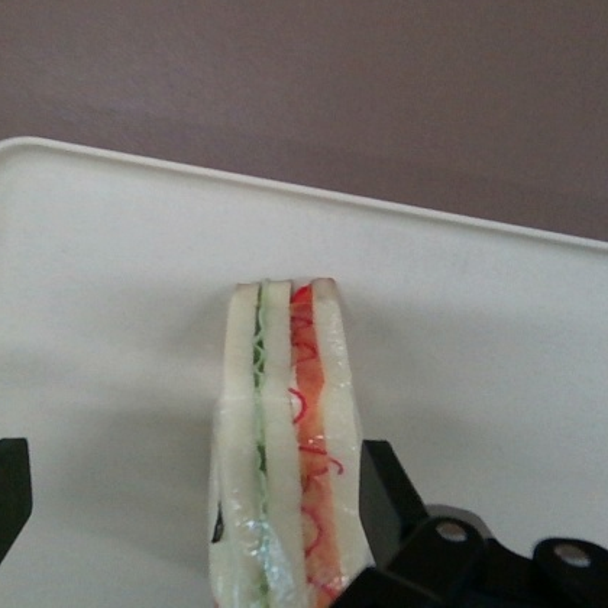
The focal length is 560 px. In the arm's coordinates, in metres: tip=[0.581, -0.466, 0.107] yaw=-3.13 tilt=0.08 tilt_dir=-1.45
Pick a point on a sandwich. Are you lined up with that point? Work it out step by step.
Sandwich: at (285, 449)
Spot straight below the gripper: (216, 361)
Offset right in the picture: about 0.027 m
Offset up in the picture: about -0.011 m
Picture right, in the arm's axes = (cos(yaw), sin(yaw)) = (cos(-3.13), sin(-3.13)) = (-1.000, -0.012)
Picture up, in the arm's axes = (-sin(yaw), cos(yaw)) = (0.012, -1.000)
Move = offset right * picture right + offset up * picture up = 0.027 * (-1.000, -0.012) + (-0.011) * (0.012, -1.000) = (-0.027, 0.011) m
Target = tip + move = (0.581, -0.466) + (-0.027, 0.011) = (0.554, -0.455) m
Length of the move = sqrt((-0.027)^2 + 0.011^2) = 0.029 m
Lined up (within 0.02 m)? 0.029 >= 0.02, so no
